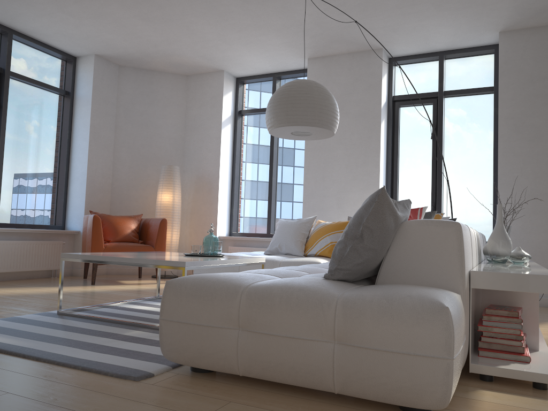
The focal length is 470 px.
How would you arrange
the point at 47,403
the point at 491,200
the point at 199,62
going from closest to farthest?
1. the point at 47,403
2. the point at 491,200
3. the point at 199,62

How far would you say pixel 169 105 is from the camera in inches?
278

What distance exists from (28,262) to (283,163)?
3535mm

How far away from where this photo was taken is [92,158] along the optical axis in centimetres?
642

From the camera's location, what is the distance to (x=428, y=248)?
213 cm

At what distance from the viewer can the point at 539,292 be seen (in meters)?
2.06

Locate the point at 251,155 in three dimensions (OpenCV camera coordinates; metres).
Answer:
(-0.34, -0.74, 7.12)

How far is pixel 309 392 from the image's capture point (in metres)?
1.91

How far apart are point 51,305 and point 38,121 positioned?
3.30 meters

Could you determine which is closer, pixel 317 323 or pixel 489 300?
pixel 317 323

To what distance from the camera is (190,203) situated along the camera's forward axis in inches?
274

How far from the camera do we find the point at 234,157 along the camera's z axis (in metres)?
7.10

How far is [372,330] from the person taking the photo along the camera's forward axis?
170cm

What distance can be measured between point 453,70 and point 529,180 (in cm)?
173

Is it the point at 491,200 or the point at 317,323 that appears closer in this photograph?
the point at 317,323

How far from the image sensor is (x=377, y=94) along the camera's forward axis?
5865 millimetres

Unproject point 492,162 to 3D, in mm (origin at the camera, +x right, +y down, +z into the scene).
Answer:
(2604, -514, 5667)

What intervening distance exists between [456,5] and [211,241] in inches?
134

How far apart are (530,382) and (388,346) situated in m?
0.96

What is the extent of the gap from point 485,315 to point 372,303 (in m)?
0.92

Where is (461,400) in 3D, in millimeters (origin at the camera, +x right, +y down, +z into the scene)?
(747, 774, 1889)

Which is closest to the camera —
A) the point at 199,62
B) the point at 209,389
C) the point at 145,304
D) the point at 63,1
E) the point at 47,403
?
the point at 47,403
